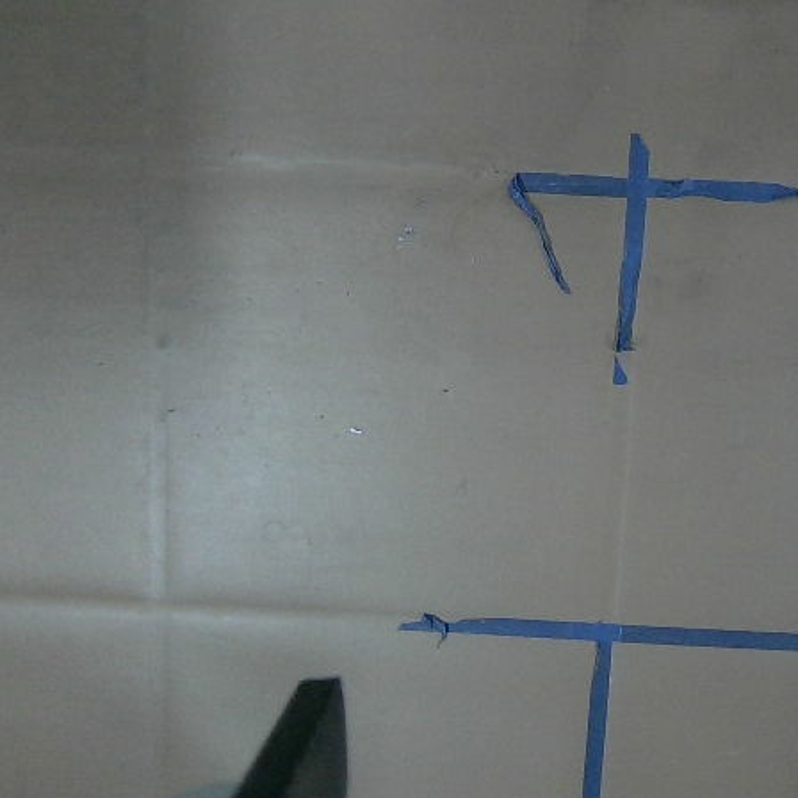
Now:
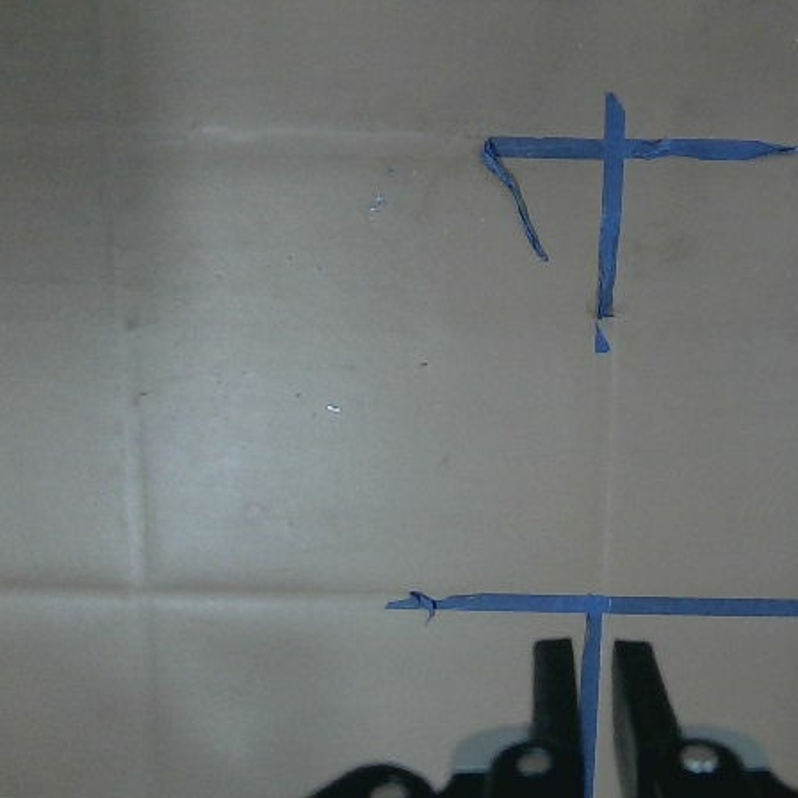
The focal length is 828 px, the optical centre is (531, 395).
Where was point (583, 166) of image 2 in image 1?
[607, 203]
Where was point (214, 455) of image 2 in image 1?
[237, 473]
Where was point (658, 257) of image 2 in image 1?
[677, 293]
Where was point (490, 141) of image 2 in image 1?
[518, 177]
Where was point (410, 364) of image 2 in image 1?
[432, 390]
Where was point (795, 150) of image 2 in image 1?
out of view
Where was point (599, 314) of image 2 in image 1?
[618, 347]
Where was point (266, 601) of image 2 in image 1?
[281, 619]
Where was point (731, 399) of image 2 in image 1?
[745, 434]
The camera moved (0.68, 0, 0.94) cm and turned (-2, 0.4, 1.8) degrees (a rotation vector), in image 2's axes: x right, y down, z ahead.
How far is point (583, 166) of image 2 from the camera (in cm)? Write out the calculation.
In image 1: (607, 203)
Lens distortion: small
With the camera's turn undone = (607, 203) rotated by (2, -0.4, -1.8) degrees = (595, 170)
Shift in x = 595 - 583 = 12 px
Pixels from centre = 595 - 531 = 64 px
Depth = (focal length · move right - pixels from centre · move ahead) / shift = (828 · 0.68 - 64 · 0.94) / 12 = (563.04 - 60.16) / 12 = 502.88 / 12 = 41.9 cm
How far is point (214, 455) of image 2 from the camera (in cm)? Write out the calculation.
In image 1: (237, 473)
Lens distortion: small
With the camera's turn undone = (237, 473) rotated by (2, -0.4, -1.8) degrees = (233, 453)
Shift in x = 233 - 214 = 19 px
Pixels from centre = 233 - 531 = -298 px
Depth = (focal length · move right - pixels from centre · move ahead) / shift = (828 · 0.68 - (-298) · 0.94) / 19 = (563.04 - (-280.12)) / 19 = 843.16 / 19 = 44.4 cm
